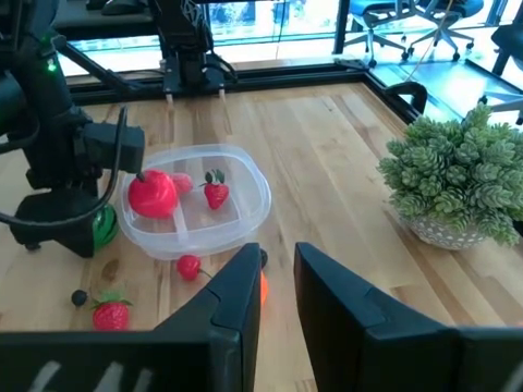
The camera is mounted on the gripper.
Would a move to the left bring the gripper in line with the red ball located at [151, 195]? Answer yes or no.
Yes

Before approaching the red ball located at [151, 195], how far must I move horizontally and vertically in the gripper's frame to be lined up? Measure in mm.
Left: 122 mm; down: 88 mm

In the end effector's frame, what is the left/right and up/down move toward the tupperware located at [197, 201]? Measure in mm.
Left: 76 mm; down: 115 mm

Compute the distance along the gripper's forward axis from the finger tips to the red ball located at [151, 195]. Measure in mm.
~290 mm

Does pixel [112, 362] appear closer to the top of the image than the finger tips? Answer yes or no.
No

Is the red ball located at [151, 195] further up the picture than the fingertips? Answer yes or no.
Yes

